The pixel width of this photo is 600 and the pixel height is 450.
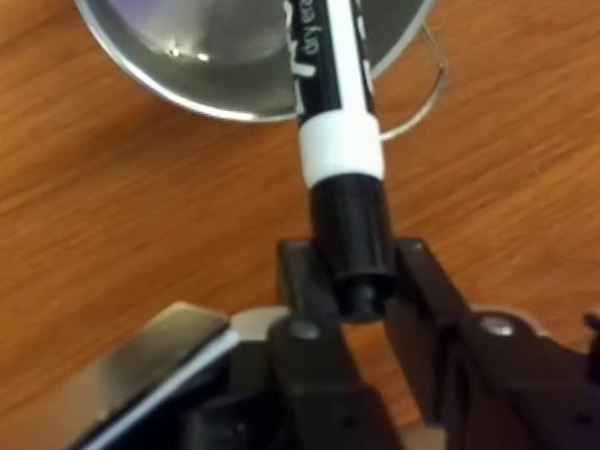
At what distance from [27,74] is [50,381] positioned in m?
0.109

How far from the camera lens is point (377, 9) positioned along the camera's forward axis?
200mm

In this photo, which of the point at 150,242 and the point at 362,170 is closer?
the point at 362,170

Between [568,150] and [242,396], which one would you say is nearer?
[242,396]

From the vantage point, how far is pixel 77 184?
263mm

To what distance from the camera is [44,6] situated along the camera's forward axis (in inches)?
9.53

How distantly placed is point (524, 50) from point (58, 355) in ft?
0.628

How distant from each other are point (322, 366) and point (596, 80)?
0.693 feet

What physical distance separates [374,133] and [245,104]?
0.148ft

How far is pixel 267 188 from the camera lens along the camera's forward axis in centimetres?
27.8

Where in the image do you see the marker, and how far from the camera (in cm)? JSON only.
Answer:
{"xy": [327, 23], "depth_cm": 16.7}

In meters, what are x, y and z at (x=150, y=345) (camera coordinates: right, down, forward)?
(-0.022, 0.018, 0.120)

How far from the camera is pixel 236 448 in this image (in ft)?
0.394

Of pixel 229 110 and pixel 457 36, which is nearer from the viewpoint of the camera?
pixel 229 110

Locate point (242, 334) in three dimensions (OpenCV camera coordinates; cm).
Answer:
(-0.9, 1.7, 12.7)

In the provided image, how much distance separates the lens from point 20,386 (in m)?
0.282

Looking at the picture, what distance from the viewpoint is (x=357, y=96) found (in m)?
0.165

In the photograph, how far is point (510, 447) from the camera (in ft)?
0.354
